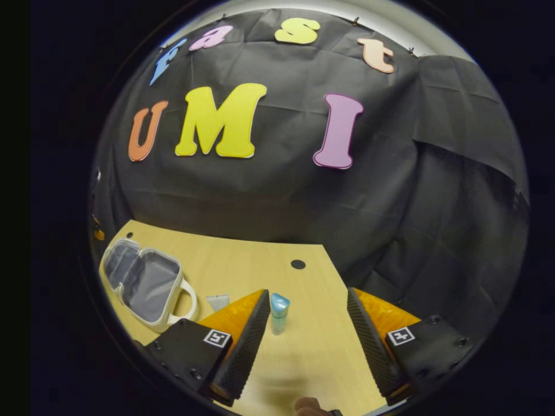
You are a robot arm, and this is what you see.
Between the point at column 345, row 167 and the point at column 281, row 261, how far is it? Give it in metres. Just the number.
0.489
The point at column 281, row 261 or the point at column 407, row 210, farther from camera?
point at column 407, row 210
Is the point at column 180, row 155 located more distant from the camera compared to the point at column 217, row 233? Yes or no?
no
